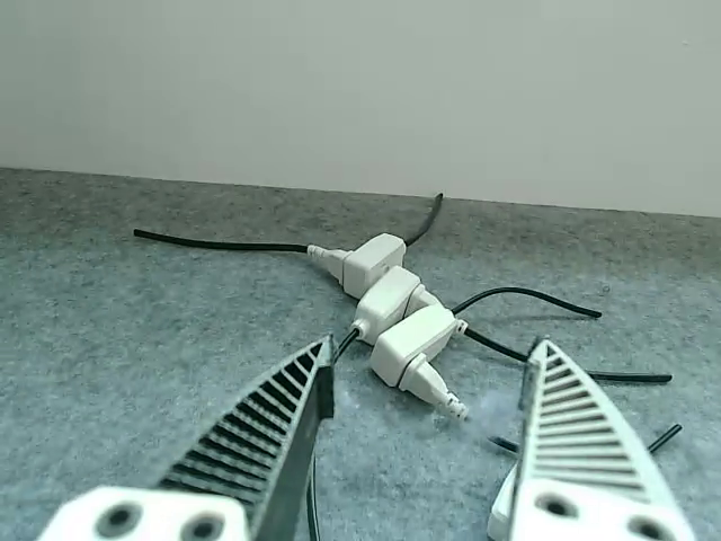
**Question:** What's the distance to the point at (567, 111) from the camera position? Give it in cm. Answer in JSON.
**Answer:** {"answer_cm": 44.3}

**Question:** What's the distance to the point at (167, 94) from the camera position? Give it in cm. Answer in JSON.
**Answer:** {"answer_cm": 41.4}

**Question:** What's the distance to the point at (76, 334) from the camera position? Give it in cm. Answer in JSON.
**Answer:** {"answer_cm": 28.8}

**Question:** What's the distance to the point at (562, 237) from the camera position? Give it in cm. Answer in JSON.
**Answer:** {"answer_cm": 44.4}

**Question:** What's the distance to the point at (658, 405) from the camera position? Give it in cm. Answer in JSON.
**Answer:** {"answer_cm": 29.1}

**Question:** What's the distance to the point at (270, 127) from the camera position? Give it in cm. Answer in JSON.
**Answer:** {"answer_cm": 43.5}

